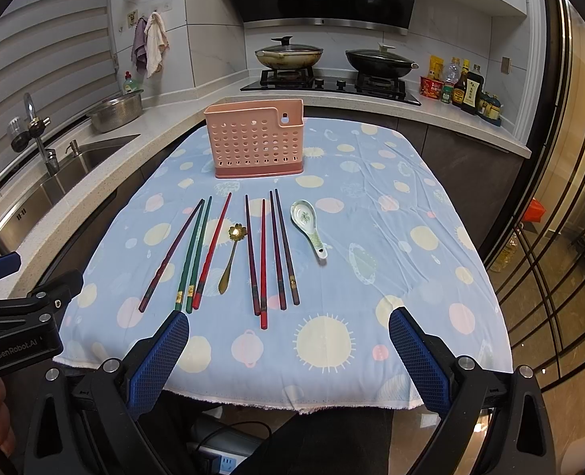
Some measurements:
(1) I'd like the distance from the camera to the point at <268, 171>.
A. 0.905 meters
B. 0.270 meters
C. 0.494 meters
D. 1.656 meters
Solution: C. 0.494 meters
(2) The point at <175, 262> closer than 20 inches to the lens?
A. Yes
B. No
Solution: A. Yes
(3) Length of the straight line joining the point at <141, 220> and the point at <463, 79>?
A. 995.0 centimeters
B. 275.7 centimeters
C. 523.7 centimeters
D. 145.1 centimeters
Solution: D. 145.1 centimeters
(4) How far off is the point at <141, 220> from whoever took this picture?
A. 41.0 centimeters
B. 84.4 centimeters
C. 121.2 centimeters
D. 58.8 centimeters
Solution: A. 41.0 centimeters
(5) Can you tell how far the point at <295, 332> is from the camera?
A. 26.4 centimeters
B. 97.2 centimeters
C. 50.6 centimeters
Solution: A. 26.4 centimeters
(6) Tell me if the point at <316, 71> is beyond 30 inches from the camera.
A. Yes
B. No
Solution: A. Yes
